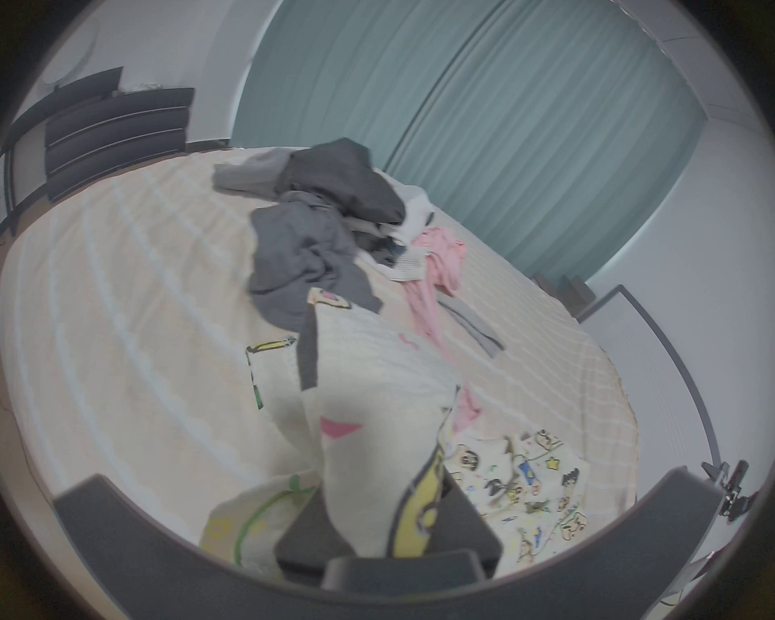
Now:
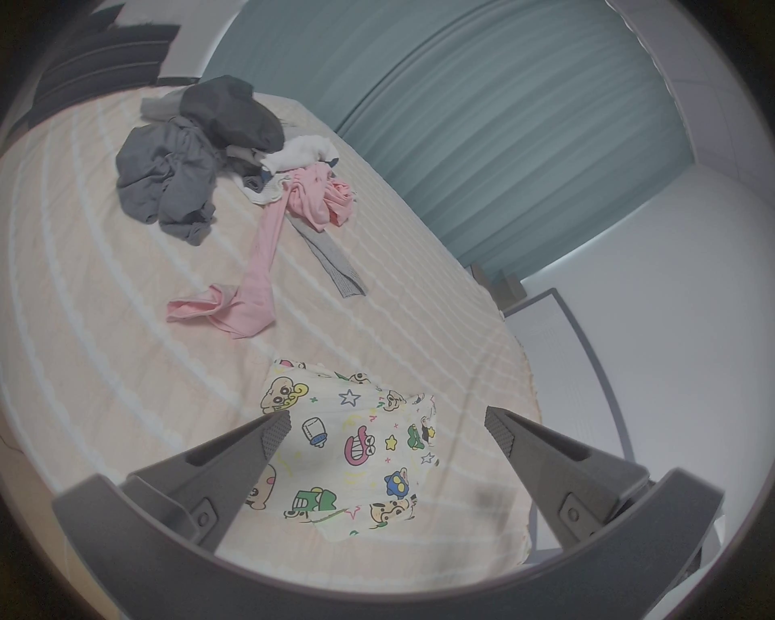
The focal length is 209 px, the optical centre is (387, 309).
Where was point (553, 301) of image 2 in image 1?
[622, 299]
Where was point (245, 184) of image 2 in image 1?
[377, 261]
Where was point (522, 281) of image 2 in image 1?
[587, 282]
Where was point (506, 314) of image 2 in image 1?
[580, 319]
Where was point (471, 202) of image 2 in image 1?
[527, 216]
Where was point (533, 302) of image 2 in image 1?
[603, 303]
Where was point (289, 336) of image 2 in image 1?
[483, 414]
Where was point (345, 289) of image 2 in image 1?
[491, 350]
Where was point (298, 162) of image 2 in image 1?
[419, 228]
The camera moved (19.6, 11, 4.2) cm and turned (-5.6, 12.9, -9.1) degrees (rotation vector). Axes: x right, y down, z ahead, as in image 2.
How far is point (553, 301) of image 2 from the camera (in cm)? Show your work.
Same point in image 1: (622, 299)
Lens distortion: too large to triangulate
Depth by eye ≈ 116.1 cm
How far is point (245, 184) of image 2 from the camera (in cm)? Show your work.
Same point in image 1: (377, 261)
Lens distortion: too large to triangulate
Depth by eye ≈ 32.3 cm
